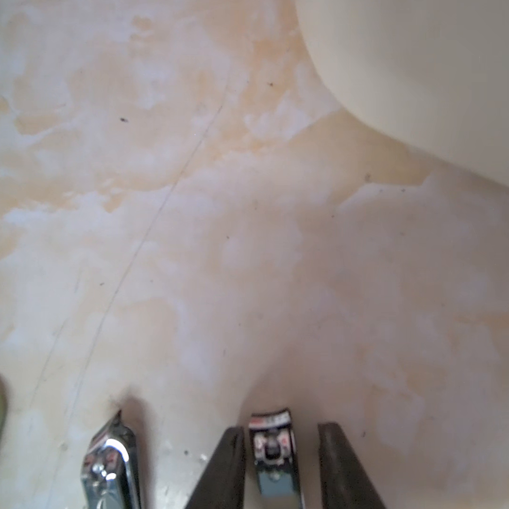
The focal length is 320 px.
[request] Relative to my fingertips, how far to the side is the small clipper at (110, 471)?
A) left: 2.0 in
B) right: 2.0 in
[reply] A)
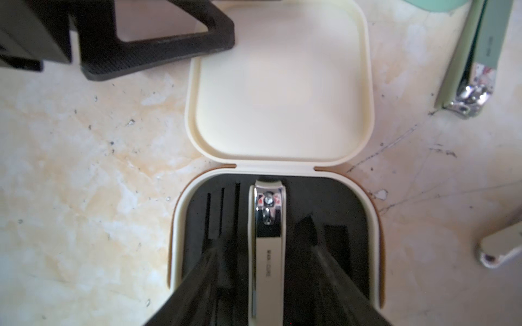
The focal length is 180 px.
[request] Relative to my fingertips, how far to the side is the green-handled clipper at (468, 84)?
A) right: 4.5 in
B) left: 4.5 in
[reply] A)
